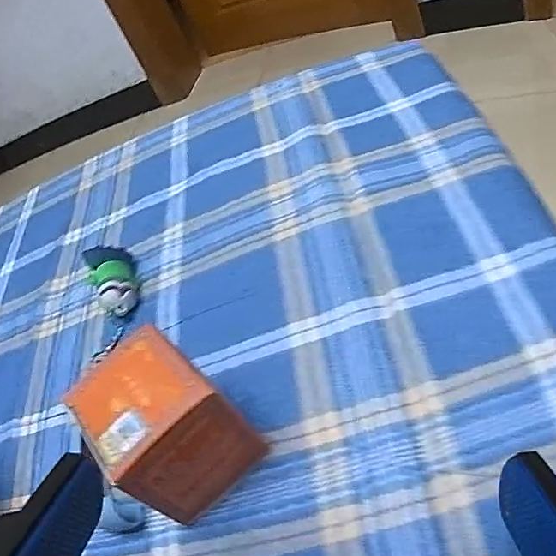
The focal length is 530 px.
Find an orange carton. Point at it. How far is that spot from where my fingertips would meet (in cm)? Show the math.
Where the fingertips would meet: pixel (302, 457), depth ~ 12.9 cm
Orange carton: pixel (164, 421), depth ~ 15.3 cm
Forward = object depth - fingertip depth = 15.3 - 12.9 = 2.4 cm
Right of the fingertips ~ -4.1 cm
Down from the fingertips ~ -0.4 cm
Total distance = sqrt(forward**2 + right**2 + down**2) = sqrt(2.4**2 + (-4.1)**2 + (-0.4)**2) = 4.8 cm
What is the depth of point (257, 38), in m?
1.886
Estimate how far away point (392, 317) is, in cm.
21.0
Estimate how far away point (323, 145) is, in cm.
30.5
